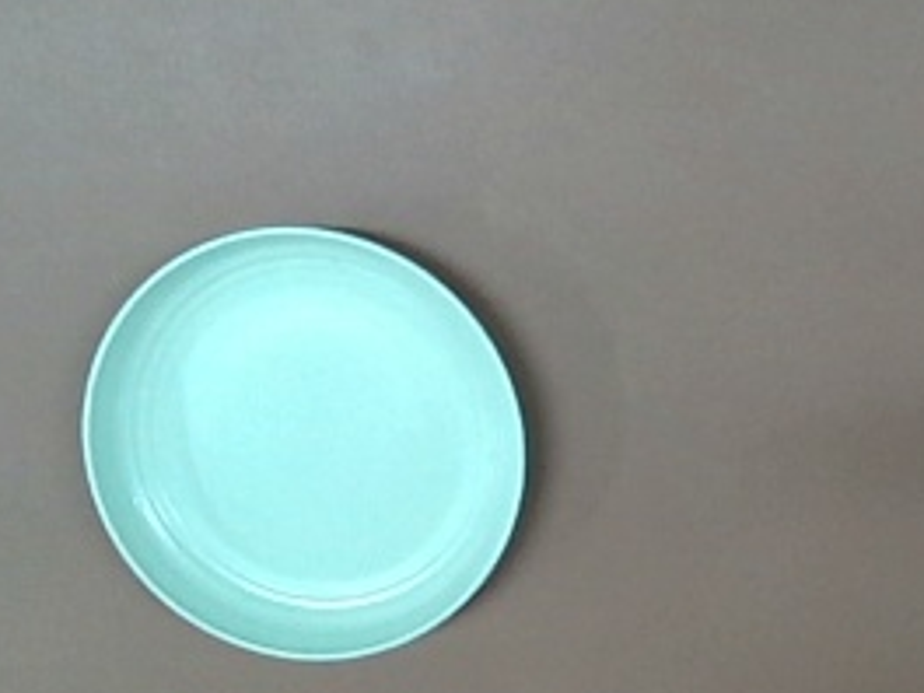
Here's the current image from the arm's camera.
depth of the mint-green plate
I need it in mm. 624 mm
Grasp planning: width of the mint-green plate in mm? 200 mm
